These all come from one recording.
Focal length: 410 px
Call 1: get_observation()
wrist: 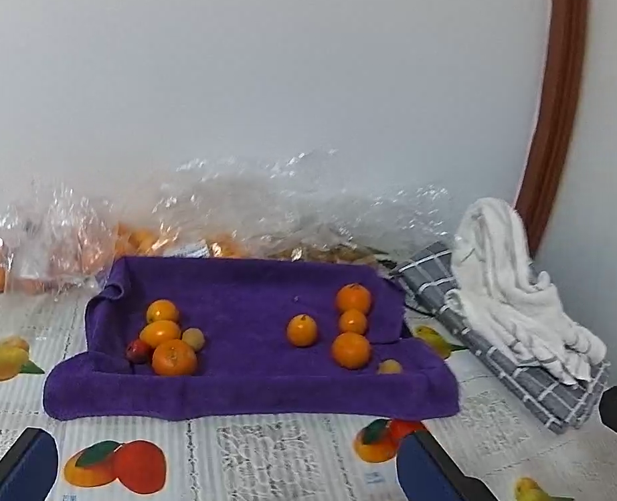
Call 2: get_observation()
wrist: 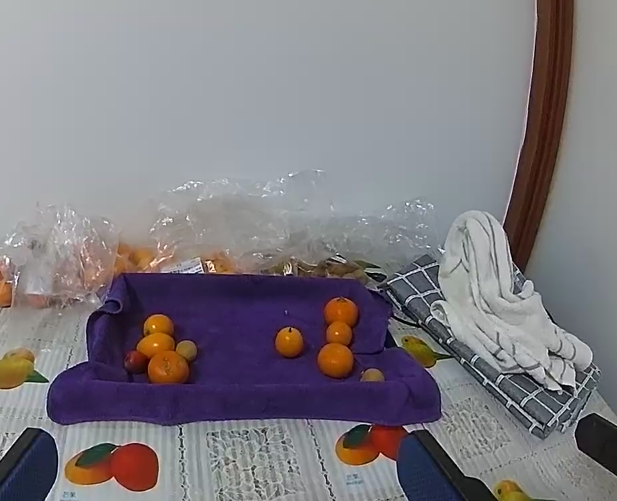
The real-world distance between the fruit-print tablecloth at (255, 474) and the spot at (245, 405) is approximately 0.068 m.
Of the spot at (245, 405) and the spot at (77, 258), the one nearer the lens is the spot at (245, 405).
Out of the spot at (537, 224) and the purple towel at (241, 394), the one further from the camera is the spot at (537, 224).
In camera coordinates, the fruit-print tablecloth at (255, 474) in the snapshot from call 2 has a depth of 0.310 m.
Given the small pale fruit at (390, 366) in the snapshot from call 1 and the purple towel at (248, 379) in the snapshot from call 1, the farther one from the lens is the small pale fruit.
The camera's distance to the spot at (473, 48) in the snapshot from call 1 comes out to 0.598 m.
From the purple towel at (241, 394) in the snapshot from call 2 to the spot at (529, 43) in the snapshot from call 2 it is 0.791 m.
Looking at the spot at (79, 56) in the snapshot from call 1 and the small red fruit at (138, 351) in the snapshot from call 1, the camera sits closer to the small red fruit at (138, 351) in the snapshot from call 1.
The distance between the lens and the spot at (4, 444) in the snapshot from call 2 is 0.266 m.
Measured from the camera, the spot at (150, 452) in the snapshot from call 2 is 0.308 m away.
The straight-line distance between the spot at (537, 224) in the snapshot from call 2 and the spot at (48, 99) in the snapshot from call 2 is 0.878 m.
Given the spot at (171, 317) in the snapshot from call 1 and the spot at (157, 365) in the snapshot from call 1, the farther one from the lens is the spot at (171, 317) in the snapshot from call 1.
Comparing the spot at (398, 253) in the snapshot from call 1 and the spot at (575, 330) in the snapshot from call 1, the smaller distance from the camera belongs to the spot at (575, 330) in the snapshot from call 1.
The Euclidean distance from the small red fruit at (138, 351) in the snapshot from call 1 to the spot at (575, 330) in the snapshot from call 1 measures 0.533 m.
